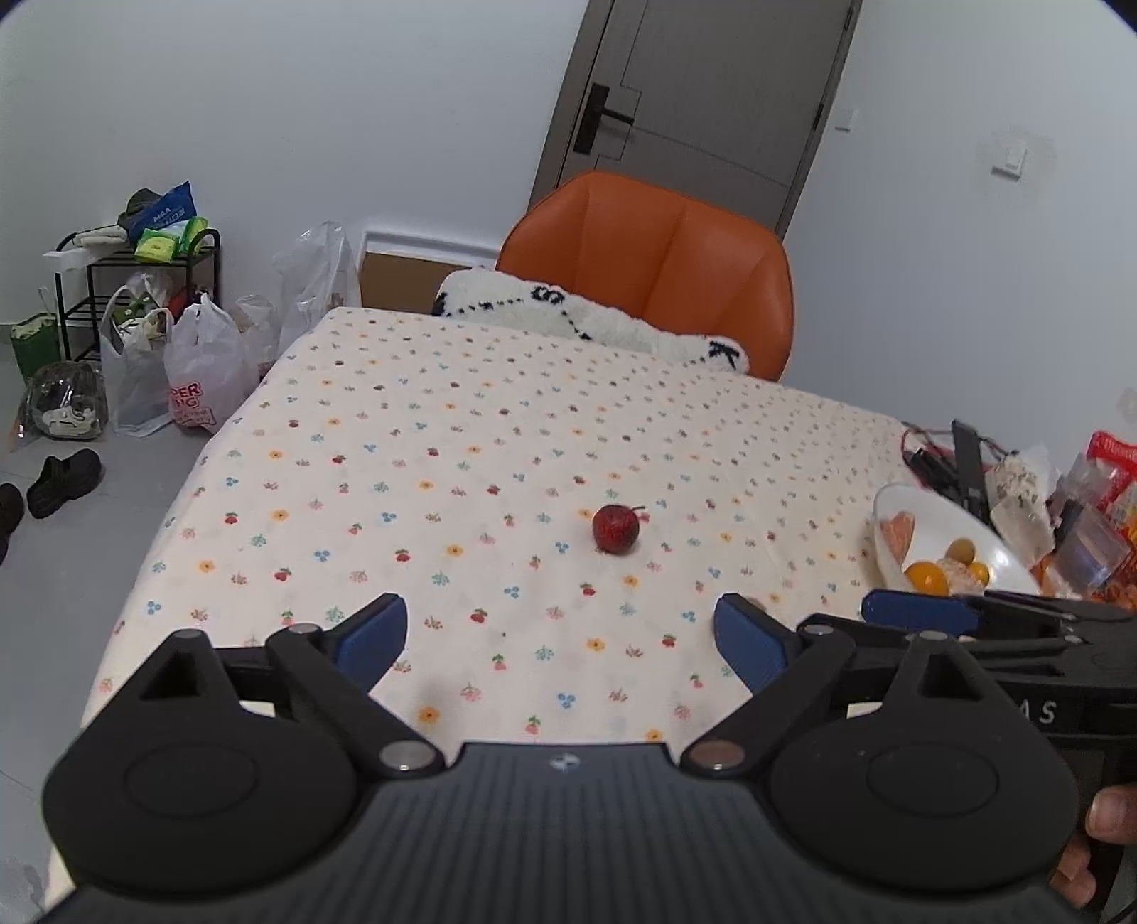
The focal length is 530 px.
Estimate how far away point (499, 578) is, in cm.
24.2
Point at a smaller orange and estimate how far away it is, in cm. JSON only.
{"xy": [925, 576], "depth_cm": 27.1}
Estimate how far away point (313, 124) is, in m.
1.211
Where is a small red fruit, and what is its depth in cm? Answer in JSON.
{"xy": [613, 524], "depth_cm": 27.1}
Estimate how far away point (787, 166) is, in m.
1.486
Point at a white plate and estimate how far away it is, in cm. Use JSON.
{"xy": [941, 521], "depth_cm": 36.2}
